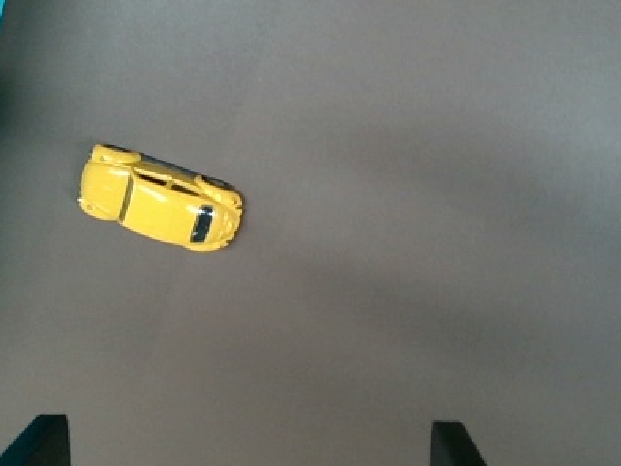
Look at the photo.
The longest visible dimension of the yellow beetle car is 10.3cm.
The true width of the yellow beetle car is 5.1cm.
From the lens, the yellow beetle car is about 37.8cm away.
